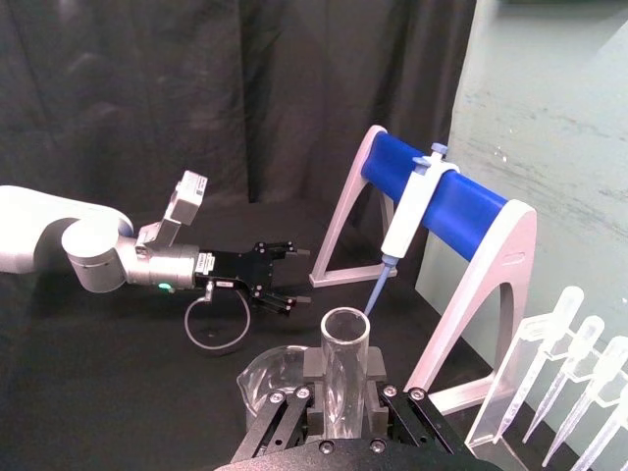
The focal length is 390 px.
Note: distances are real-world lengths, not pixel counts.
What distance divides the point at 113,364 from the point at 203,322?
0.127 metres

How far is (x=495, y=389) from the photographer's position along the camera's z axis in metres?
0.377

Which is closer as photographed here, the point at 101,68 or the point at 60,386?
the point at 60,386

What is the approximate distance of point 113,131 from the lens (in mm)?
759

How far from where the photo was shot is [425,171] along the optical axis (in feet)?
1.378

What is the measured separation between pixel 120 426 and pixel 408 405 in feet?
1.339

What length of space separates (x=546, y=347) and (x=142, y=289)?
55.2 cm

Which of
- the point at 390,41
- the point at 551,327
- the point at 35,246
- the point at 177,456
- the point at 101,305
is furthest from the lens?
the point at 390,41

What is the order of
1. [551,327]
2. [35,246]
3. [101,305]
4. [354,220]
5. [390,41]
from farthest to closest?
[354,220] → [390,41] → [101,305] → [35,246] → [551,327]

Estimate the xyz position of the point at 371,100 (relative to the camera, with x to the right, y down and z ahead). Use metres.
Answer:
(0.133, -0.310, 0.880)

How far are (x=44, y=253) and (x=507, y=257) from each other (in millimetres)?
511

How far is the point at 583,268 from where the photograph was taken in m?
0.686

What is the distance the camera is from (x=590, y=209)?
2.174 ft

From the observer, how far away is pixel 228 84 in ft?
2.551

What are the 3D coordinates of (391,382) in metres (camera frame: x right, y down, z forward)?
(0.104, 0.194, 0.513)

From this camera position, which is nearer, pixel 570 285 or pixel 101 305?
pixel 101 305

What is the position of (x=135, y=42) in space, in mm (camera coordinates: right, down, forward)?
(-321, -351, 694)

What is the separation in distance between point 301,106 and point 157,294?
0.504 metres

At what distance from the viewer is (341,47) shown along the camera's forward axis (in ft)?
2.655

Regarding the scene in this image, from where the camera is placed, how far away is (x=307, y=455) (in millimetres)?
96

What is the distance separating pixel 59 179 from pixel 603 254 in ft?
3.365

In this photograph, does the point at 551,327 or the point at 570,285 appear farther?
the point at 570,285

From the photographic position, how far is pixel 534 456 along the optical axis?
0.424 meters
